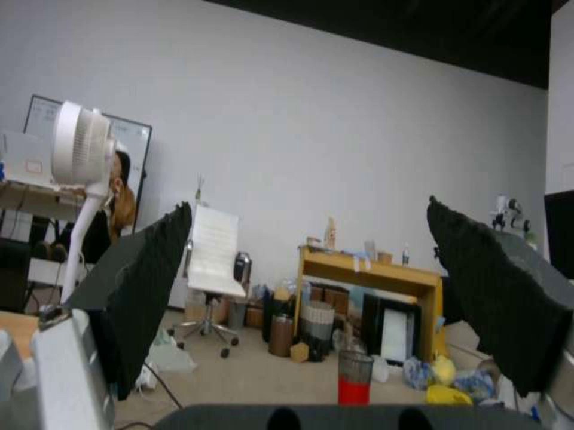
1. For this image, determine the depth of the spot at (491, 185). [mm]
4115 mm
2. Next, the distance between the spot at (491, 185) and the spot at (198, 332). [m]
4.163 m
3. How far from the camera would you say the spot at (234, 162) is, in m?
3.771 m
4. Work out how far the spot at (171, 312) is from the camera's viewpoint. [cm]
312.1 cm
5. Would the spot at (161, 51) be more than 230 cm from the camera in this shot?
Yep
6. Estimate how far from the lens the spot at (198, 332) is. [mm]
2666 mm
